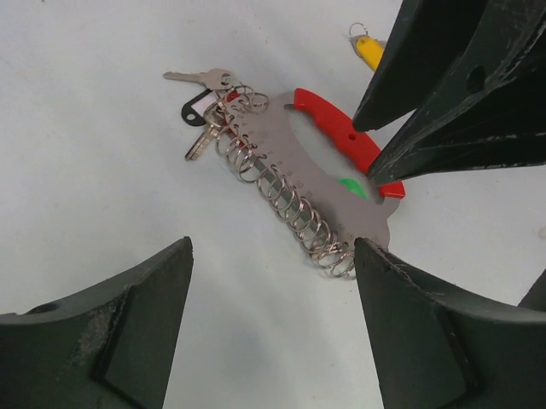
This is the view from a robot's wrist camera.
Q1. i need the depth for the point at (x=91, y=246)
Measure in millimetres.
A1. 204 millimetres

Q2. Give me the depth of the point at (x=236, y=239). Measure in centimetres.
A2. 22.0 centimetres

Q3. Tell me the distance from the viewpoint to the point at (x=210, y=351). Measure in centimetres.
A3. 19.4 centimetres

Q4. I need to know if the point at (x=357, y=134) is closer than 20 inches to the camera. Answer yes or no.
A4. yes

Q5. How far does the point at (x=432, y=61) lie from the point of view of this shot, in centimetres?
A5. 16.1 centimetres

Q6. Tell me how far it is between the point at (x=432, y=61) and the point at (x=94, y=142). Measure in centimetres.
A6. 21.4 centimetres

